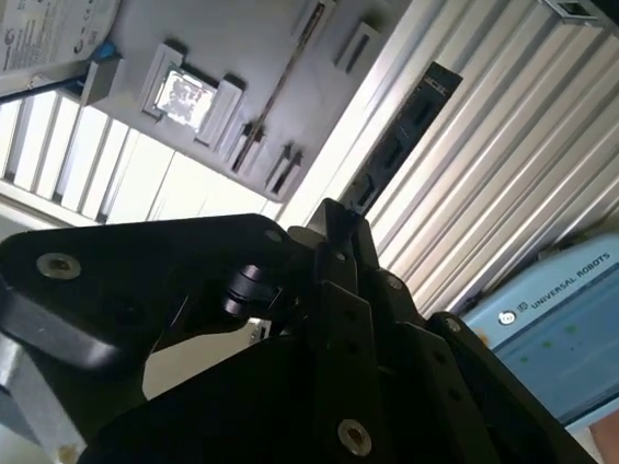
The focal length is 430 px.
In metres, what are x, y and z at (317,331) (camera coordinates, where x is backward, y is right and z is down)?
(-0.082, 0.001, 0.019)

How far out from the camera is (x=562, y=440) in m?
0.084

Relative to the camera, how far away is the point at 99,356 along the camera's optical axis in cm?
6.5

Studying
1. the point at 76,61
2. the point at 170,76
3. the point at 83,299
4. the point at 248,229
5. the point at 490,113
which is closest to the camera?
the point at 83,299

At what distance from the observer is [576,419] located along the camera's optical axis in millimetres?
468

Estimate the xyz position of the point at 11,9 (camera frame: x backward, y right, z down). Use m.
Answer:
(-0.204, -0.136, -0.102)

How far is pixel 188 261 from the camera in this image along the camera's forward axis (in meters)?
0.090

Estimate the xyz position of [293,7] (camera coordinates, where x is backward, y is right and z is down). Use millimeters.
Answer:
(-304, -11, -156)

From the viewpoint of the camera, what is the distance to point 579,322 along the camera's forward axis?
0.404m

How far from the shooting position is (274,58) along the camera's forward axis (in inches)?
12.61

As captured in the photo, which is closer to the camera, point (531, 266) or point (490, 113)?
point (490, 113)

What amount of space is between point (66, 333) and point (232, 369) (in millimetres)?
26

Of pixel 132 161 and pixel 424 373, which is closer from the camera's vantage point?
pixel 424 373

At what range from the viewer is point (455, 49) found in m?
0.322

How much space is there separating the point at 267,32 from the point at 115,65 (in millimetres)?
113

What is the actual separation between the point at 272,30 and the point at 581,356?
0.422m

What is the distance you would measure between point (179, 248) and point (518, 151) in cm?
34.2

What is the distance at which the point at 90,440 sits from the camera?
0.058m

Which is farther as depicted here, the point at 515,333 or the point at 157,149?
the point at 515,333

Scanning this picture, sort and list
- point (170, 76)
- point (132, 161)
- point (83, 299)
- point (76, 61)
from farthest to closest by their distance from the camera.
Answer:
point (132, 161), point (170, 76), point (76, 61), point (83, 299)

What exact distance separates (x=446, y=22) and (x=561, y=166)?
0.159 meters

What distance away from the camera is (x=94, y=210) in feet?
1.283
